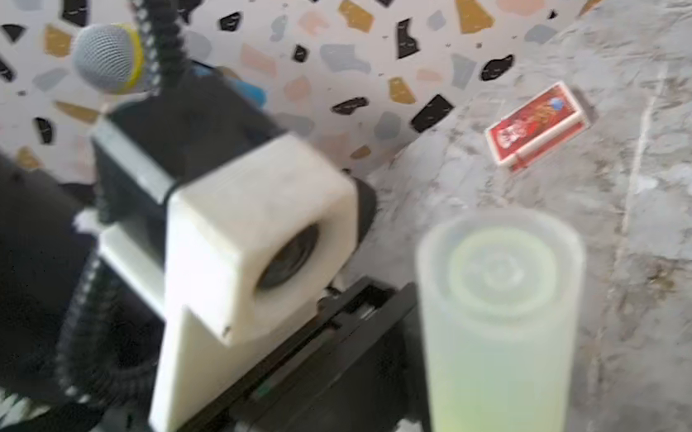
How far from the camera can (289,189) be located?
0.12 m

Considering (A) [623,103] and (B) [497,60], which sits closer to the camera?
(A) [623,103]

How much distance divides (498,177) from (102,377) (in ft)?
1.25

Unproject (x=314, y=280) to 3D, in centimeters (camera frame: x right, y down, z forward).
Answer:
(-0.5, 1.3, 13.0)

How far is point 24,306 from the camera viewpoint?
0.628 feet

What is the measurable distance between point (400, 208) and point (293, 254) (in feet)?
1.52

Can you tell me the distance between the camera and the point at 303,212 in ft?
0.38

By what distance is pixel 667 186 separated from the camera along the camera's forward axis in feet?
1.21

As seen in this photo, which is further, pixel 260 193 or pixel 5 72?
pixel 5 72

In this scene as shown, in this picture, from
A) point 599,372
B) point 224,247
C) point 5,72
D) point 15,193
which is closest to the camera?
point 224,247

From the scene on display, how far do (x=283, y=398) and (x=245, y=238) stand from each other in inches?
2.74

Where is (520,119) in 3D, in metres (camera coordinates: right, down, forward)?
(0.164, -0.086, 0.501)

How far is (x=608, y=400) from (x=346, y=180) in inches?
10.84

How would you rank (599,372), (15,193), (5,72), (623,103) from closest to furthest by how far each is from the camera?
1. (15,193)
2. (599,372)
3. (623,103)
4. (5,72)

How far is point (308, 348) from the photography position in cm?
17.9

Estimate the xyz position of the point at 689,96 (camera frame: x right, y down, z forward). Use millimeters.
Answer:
(280, -92, 399)

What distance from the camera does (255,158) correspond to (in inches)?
4.79

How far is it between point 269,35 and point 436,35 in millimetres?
186

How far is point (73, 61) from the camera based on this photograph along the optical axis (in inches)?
18.98

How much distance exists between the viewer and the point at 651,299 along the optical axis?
1.086ft

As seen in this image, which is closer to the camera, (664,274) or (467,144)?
(664,274)

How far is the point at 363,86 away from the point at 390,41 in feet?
0.20

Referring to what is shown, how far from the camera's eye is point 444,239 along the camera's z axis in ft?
0.20
